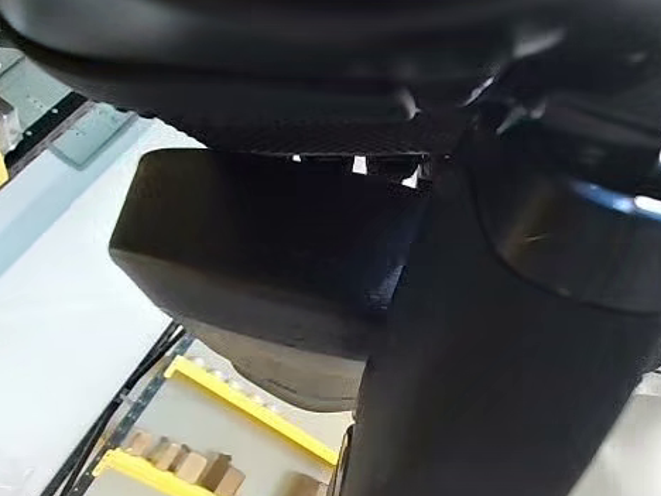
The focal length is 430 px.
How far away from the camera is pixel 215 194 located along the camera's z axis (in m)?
0.082

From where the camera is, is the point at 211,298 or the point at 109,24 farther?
the point at 211,298

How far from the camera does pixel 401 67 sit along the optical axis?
5.1cm

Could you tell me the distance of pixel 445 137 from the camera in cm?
6.9

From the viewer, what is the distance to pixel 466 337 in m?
0.060

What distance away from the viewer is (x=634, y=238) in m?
0.051

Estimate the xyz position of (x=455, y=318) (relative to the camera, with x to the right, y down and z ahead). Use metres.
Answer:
(0.018, 0.010, 0.061)

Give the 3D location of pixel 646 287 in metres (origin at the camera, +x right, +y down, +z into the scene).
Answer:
(0.040, 0.005, 0.052)

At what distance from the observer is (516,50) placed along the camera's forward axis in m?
0.048

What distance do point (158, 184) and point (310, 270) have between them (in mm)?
35

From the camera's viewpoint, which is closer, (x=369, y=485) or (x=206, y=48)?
(x=206, y=48)

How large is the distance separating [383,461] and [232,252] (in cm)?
4.5

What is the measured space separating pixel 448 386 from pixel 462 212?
1.00 inches

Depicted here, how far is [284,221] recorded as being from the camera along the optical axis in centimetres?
7.9

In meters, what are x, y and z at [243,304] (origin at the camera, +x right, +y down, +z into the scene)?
(-0.016, 0.011, 0.082)

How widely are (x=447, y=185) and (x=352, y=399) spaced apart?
6.7 centimetres

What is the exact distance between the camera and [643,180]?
0.052 metres

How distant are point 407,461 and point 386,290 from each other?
27 millimetres

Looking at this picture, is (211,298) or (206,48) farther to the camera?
(211,298)

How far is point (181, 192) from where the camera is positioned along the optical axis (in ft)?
0.277
